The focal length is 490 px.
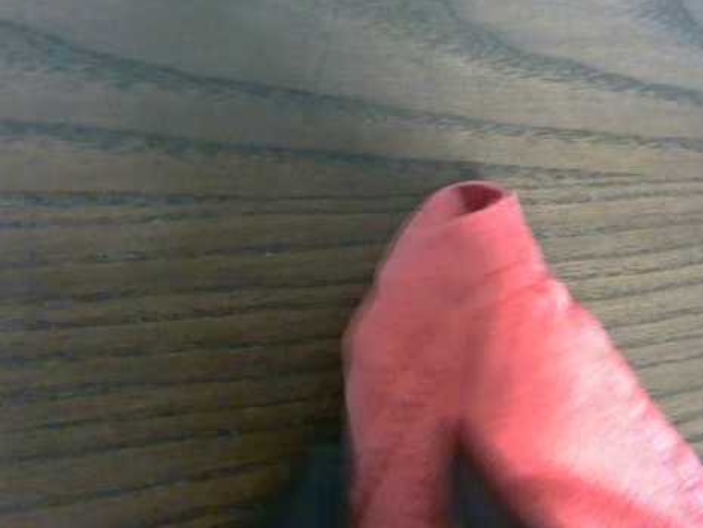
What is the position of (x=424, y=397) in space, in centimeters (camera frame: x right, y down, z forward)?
(1.5, 2.6, 9.7)

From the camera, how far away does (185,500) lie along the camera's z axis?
0.10 meters

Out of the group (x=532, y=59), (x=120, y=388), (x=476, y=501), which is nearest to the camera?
(x=476, y=501)

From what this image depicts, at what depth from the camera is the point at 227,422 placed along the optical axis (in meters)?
0.10

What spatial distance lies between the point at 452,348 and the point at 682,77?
0.358 ft

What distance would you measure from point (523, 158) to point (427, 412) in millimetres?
67

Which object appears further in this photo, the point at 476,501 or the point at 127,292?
the point at 127,292

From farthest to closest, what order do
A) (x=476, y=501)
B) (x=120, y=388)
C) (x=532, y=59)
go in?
(x=532, y=59) > (x=120, y=388) > (x=476, y=501)

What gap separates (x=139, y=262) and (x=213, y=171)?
0.076 ft

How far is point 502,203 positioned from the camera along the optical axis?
0.11 m

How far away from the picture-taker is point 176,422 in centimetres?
9.7

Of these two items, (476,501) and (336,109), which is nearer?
(476,501)

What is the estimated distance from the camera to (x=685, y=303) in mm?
126

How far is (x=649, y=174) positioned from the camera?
5.03 inches

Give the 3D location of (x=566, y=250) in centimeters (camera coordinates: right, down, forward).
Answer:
(5.4, -0.3, 11.9)

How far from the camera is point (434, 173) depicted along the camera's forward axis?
0.11m

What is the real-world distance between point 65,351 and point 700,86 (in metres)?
0.17

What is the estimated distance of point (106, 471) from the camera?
93 millimetres

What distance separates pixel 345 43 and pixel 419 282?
0.188 feet

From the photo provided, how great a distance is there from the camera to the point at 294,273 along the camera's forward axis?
105 millimetres

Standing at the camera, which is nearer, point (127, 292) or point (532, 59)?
point (127, 292)

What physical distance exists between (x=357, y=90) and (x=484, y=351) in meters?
0.07

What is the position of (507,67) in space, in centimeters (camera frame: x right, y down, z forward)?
(4.0, -5.0, 12.2)
